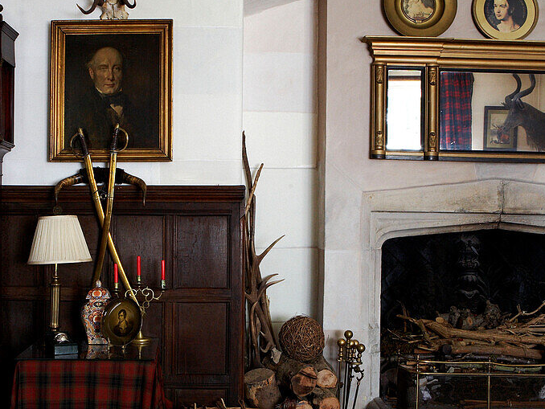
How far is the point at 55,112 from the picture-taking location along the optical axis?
3687 millimetres

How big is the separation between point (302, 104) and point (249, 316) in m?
1.33

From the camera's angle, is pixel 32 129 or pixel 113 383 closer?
pixel 113 383

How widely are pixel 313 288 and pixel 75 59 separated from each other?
76.0 inches

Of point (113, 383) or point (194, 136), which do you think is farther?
point (194, 136)

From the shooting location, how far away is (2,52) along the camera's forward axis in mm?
3459

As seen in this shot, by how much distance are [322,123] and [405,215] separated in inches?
28.6

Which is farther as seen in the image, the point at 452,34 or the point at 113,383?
the point at 452,34

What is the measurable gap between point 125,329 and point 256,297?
984mm

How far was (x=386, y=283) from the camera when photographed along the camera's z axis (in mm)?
4550

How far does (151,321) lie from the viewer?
3.69m

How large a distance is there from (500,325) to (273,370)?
1.47 m

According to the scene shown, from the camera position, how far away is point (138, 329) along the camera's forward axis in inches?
129

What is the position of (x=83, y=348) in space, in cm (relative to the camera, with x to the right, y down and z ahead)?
(-90, 68, 328)

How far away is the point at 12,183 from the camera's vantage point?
371 centimetres

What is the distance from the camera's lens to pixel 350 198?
4.09 metres

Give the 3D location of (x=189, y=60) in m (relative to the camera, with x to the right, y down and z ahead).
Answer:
(-0.45, -0.78, 3.77)

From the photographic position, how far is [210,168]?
375cm

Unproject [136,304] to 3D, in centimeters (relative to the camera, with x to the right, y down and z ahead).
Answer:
(-65, 48, 330)

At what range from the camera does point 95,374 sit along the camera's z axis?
3.01 m

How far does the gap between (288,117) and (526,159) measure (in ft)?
4.61

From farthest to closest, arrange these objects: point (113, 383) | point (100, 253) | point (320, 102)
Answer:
point (320, 102), point (100, 253), point (113, 383)

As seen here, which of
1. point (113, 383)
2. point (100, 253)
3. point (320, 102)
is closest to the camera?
point (113, 383)
